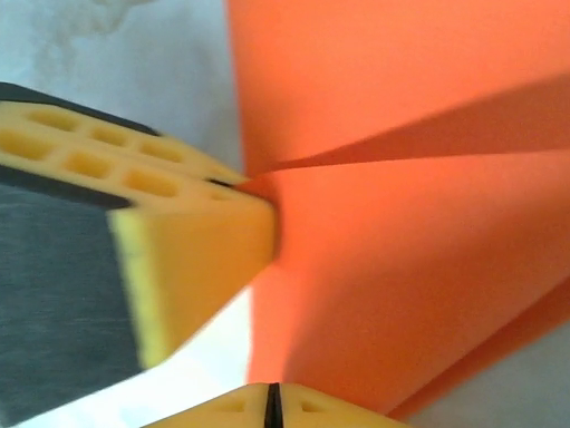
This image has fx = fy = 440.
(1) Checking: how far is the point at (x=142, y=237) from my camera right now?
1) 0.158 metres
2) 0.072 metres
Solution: 2
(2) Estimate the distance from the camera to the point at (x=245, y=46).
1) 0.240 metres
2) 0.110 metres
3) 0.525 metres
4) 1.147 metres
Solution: 2
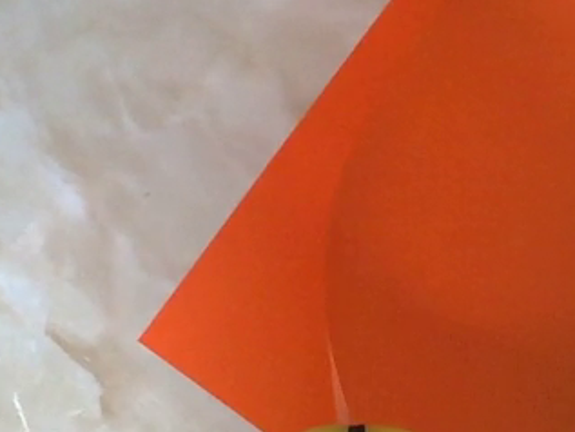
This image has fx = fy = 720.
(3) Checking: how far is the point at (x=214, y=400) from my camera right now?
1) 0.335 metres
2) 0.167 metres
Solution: 2
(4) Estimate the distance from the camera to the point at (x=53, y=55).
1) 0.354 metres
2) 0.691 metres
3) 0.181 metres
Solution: 3
